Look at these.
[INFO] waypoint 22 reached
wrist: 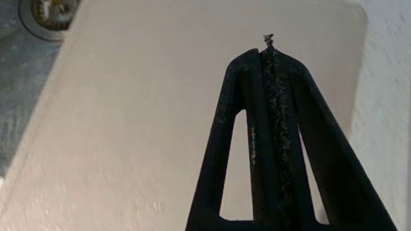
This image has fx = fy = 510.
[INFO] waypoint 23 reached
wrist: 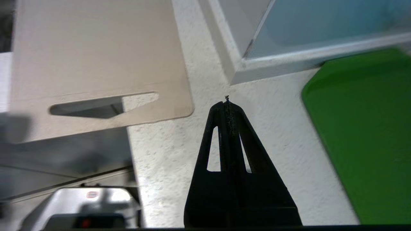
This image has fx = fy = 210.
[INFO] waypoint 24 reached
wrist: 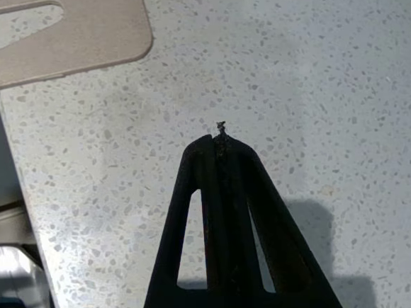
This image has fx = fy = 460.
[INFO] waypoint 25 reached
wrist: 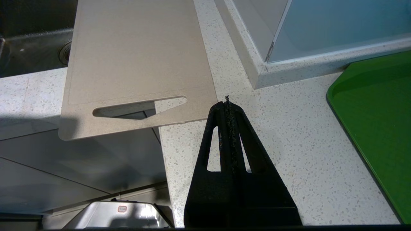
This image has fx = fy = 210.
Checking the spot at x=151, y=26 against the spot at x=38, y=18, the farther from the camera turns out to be the spot at x=38, y=18.
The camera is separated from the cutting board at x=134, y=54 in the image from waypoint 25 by 395 millimeters.
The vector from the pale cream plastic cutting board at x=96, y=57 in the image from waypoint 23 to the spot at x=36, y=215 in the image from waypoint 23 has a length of 754 millimeters.
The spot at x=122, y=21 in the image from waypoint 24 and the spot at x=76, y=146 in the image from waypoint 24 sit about 85 millimeters from each other.
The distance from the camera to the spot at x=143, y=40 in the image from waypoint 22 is 446 millimeters.
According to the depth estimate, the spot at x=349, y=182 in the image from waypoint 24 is 293 millimeters from the camera.
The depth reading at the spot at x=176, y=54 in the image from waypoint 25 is 398 millimeters.
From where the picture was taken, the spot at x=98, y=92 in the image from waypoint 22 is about 430 millimeters away.
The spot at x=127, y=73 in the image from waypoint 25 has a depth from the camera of 374 millimeters.
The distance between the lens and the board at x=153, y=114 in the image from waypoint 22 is 424 millimeters.
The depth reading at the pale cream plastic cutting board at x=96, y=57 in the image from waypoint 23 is 331 millimeters.
